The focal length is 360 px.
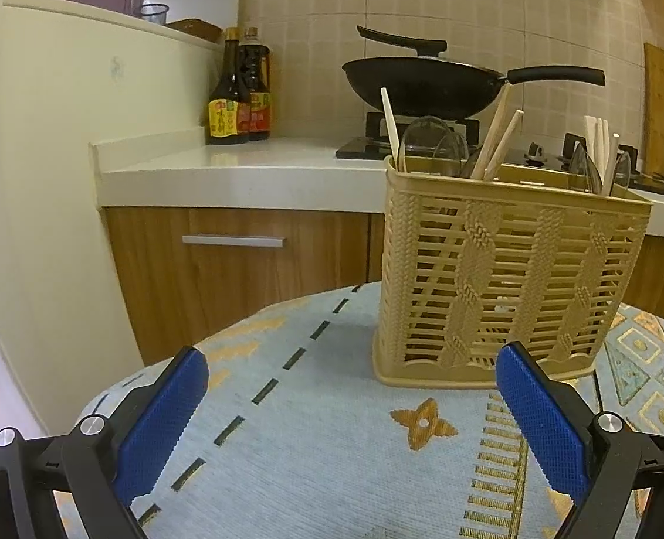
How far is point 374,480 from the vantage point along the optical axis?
6.79 inches

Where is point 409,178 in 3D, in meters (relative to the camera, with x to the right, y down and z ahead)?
(0.040, -0.047, 0.179)

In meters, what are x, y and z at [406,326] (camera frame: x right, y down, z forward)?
(0.047, 0.037, 0.223)

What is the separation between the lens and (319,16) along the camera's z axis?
31.92 inches

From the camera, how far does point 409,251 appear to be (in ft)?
0.651

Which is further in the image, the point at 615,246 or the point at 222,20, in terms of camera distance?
the point at 222,20

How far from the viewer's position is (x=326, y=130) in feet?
3.087

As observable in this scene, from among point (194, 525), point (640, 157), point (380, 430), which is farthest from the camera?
point (640, 157)

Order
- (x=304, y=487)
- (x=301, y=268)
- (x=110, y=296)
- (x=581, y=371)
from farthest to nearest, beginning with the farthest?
(x=110, y=296)
(x=301, y=268)
(x=581, y=371)
(x=304, y=487)

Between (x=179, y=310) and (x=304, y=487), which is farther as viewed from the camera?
(x=179, y=310)

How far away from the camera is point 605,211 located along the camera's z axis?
0.560 ft

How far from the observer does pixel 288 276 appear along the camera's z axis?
46.7 centimetres

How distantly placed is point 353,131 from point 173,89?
0.503 metres

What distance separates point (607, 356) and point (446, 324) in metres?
0.181

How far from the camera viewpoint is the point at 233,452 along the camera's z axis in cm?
18.7

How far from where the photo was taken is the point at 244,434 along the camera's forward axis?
20.1 cm

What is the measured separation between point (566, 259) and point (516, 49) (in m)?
0.915

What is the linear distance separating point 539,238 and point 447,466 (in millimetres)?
142

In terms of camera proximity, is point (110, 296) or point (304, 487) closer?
point (304, 487)

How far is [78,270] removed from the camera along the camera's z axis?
1.376 feet

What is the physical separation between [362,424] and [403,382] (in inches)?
1.81

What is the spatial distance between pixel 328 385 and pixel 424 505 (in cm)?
10.9

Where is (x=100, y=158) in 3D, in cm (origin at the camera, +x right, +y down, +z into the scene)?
(-34.2, -15.5, 42.9)
